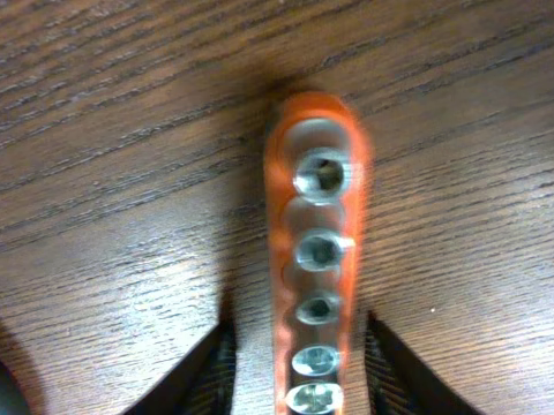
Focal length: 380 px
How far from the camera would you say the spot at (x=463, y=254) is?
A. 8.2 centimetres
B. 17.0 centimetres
A.

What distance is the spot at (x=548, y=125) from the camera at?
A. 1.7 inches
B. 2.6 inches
B.

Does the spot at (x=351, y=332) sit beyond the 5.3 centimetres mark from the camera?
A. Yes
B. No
A.

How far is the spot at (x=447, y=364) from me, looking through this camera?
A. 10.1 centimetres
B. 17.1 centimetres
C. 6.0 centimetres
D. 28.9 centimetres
A.

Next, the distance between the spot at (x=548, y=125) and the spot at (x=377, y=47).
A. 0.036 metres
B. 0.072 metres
A.

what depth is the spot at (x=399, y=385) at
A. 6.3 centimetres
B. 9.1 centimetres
A.

